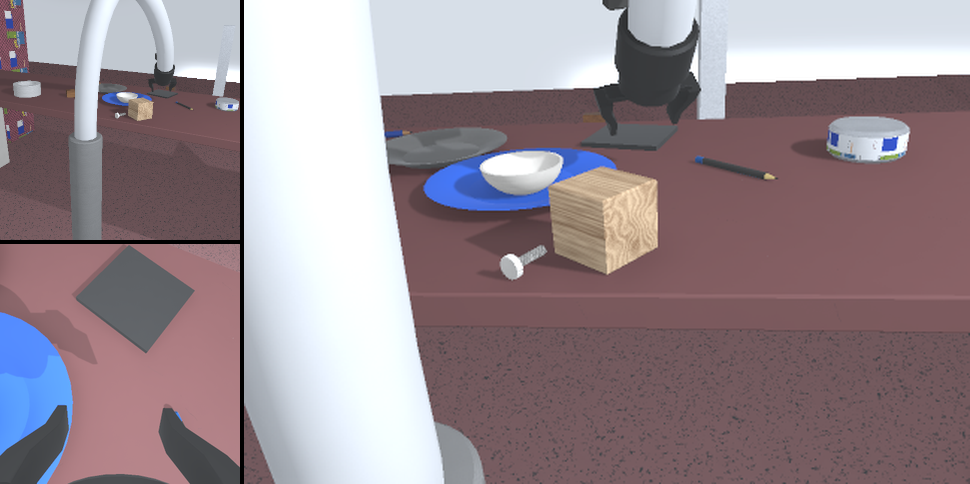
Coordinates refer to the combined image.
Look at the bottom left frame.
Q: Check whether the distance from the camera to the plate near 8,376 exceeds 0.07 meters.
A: Yes.
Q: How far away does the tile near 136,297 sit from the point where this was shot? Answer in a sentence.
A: Its depth is about 0.20 meters.
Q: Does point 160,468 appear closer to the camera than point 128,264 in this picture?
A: Yes.
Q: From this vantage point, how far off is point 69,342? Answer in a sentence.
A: Point 69,342 sits about 0.18 meters away.
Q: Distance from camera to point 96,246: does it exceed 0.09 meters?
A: Yes.
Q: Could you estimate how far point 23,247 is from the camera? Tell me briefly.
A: Around 0.20 meters.
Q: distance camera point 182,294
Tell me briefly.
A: 0.21 meters, roughly.
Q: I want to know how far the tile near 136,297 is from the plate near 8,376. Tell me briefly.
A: Looks like 0.17 meters.
